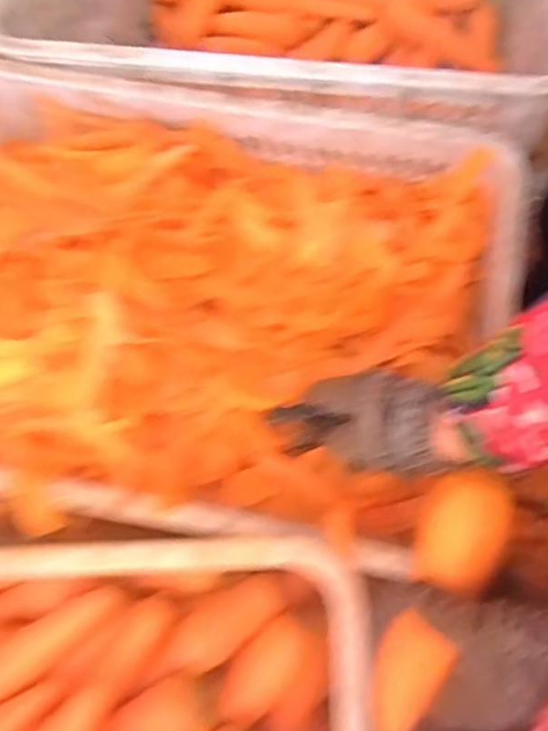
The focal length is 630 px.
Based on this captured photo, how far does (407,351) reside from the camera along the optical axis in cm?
53.9

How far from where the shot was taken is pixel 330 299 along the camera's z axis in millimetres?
571

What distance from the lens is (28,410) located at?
19.26 inches

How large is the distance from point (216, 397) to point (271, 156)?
0.776ft

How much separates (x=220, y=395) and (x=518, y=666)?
282 millimetres

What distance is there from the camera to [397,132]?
1.661ft

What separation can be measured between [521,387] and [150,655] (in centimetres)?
36.3

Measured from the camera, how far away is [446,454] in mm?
385

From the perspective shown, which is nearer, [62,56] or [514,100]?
[514,100]

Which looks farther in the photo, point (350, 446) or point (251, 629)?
point (251, 629)

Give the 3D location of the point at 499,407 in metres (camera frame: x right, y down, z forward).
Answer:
(0.126, 0.023, 0.348)

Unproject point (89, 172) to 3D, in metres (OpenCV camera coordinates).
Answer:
(-0.158, -0.168, 0.547)

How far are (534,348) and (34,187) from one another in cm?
42.4

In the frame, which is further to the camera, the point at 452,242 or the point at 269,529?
the point at 452,242

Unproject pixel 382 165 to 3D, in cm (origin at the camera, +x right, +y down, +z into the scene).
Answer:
(10.0, -18.5, 56.1)

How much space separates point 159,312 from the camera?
1.642 feet

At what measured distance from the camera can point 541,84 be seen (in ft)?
1.523

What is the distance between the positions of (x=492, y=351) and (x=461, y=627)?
155mm

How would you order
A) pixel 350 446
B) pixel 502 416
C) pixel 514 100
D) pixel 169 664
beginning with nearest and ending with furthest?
pixel 502 416 < pixel 350 446 < pixel 514 100 < pixel 169 664

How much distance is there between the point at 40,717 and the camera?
564 mm

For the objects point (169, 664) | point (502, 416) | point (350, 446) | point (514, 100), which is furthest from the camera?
point (169, 664)

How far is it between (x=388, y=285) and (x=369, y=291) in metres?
0.019

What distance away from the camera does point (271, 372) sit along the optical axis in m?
0.549
